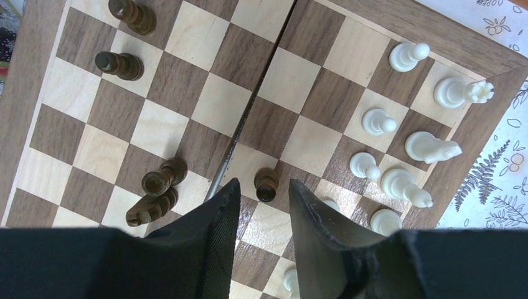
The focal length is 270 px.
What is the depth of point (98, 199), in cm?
17.7
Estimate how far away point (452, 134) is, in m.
0.17
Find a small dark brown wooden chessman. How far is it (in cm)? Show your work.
Position in the image: (121, 65)
Edge pixels: (95, 56), (143, 72)
Apparent span = sqrt((143 - 95)**2 + (72 - 56)**2) = 51 px
True span ~ 2.6 cm
Depth = focal length * true span / apparent span = 270 * 2.6 / 51 = 13.8 cm
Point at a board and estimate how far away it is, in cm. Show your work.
Position in the image: (113, 124)
Edge pixels: (45, 76), (448, 202)
Apparent span = sqrt((448 - 45)**2 + (202 - 76)**2) = 422 px
True span ~ 26.6 cm
Depth = focal length * true span / apparent span = 270 * 26.6 / 422 = 17.0 cm
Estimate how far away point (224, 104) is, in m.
0.16
